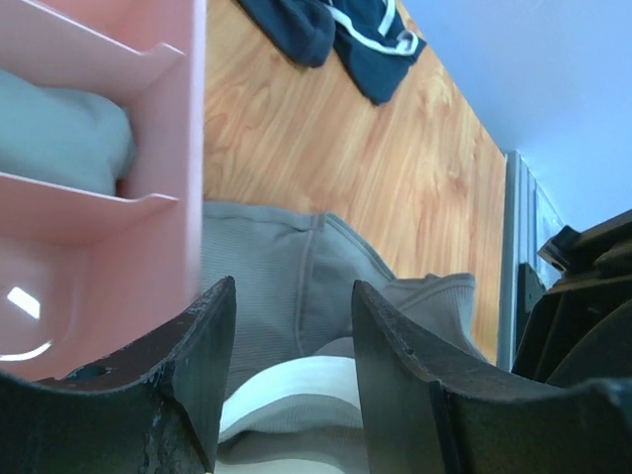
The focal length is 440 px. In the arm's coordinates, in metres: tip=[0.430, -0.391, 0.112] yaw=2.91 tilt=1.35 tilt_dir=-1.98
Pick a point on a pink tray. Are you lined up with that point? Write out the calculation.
Pink tray: at (26, 272)
Going straight down, the gripper lands at: (171, 326)
Gap right in the image ≈ -0.068 m
Gap up in the image ≈ 0.012 m
Image right, in the arm's axes = (cos(yaw), sin(yaw)) = (cos(2.91), sin(2.91)) = (-0.973, 0.230)
Image up, in the arm's axes = (-sin(yaw), cos(yaw)) = (-0.230, -0.973)
Move = gap right × image right + gap up × image up = -0.068 × (-0.973, 0.230) + 0.012 × (-0.230, -0.973) = (0.063, -0.027) m
Goal = tip + move = (0.430, -0.391) + (0.063, -0.027) = (0.493, -0.418) m
Distance to move = √(0.063² + (-0.027)²) = 0.069 m
Lined up (within 0.02 m)? 0.069 ≥ 0.02, so no
